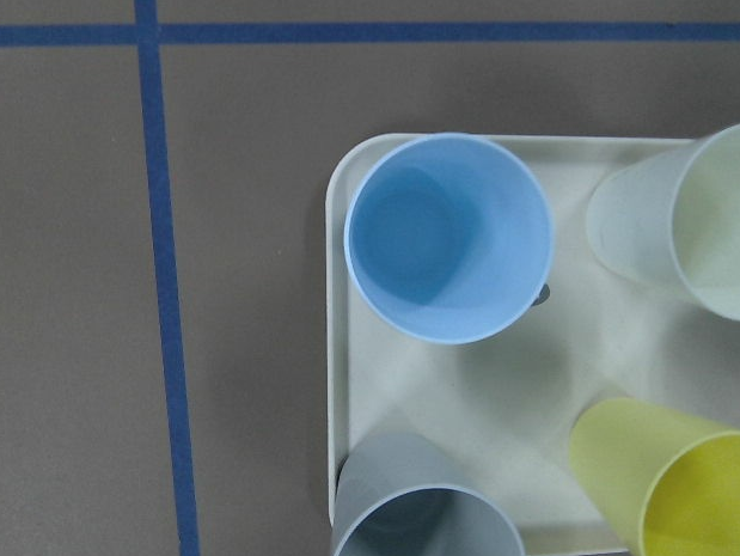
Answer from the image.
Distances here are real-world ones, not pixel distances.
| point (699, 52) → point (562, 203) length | 11.2 cm |
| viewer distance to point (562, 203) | 28.9 cm |
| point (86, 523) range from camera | 27.6 cm |
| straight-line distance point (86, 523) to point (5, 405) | 7.0 cm |
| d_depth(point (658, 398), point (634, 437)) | 5.8 cm |
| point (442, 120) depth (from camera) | 28.1 cm |
